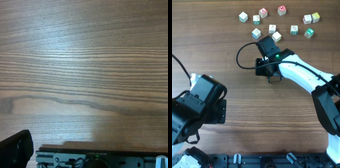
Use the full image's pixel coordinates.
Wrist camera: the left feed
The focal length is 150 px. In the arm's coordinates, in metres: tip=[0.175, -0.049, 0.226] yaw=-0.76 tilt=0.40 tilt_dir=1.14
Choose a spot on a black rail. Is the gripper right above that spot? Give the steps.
Black rail: at (143, 153)
Where the gripper would land: (121, 91)
Gap right in the image ≈ 0.051 m
Gap up in the image ≈ -0.134 m
Image right, in the arm's axes = (cos(yaw), sin(yaw)) = (cos(-0.76), sin(-0.76)) = (0.725, -0.689)
Image up, in the arm's axes = (-sin(yaw), cos(yaw)) = (0.689, 0.725)
Move = gap right · image right + gap up · image up = 0.051 · (0.725, -0.689) + (-0.134) · (0.689, 0.725) = (-0.055, -0.132) m
Goal = tip + move = (0.175, -0.049) + (-0.055, -0.132) = (0.120, -0.181) m
Length of the move = √((-0.055)² + (-0.132)²) = 0.143 m
Lined up (within 0.02 m)? 0.143 ≥ 0.02, so no
